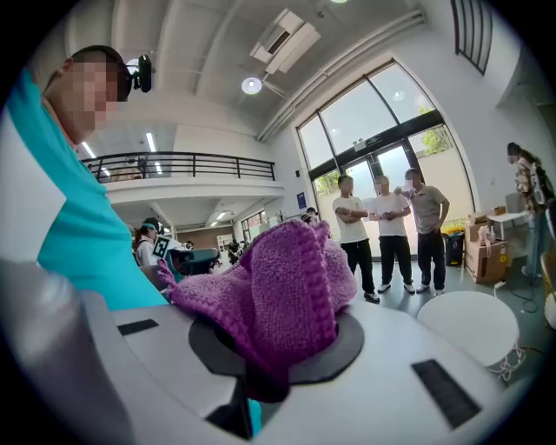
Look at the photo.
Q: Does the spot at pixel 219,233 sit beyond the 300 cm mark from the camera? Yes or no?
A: Yes
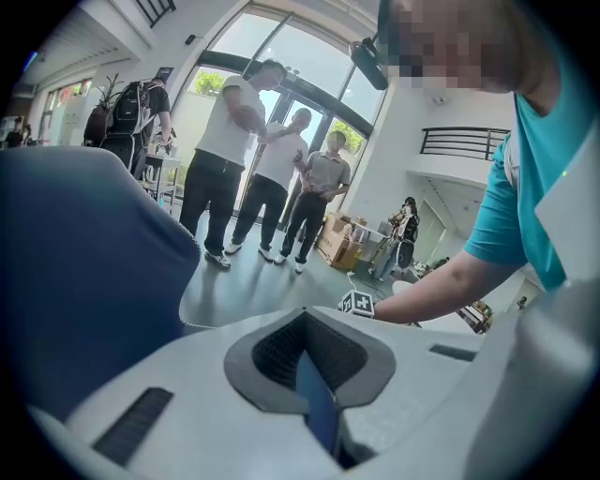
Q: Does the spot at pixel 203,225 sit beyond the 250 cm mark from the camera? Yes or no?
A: No
